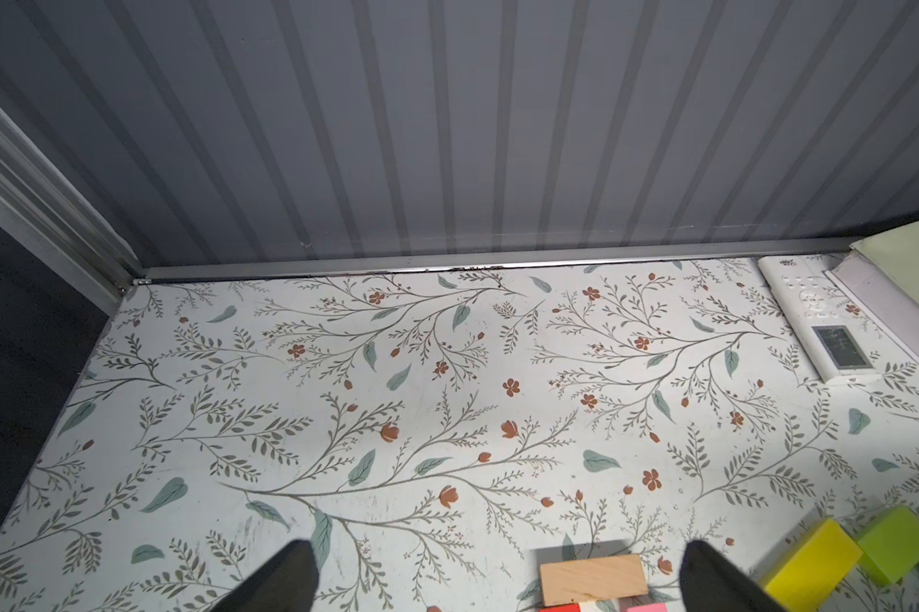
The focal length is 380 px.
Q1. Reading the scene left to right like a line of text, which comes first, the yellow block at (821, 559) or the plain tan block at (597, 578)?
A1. the plain tan block

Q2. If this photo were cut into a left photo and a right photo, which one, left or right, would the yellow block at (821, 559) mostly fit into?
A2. right

